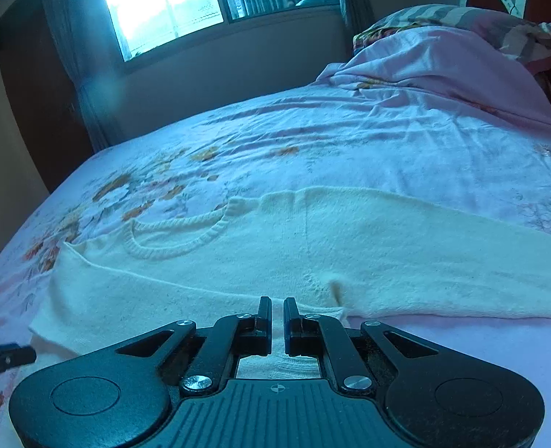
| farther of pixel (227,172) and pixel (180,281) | pixel (227,172) |
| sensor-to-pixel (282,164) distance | 40.6cm |
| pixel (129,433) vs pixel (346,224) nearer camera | pixel (129,433) |
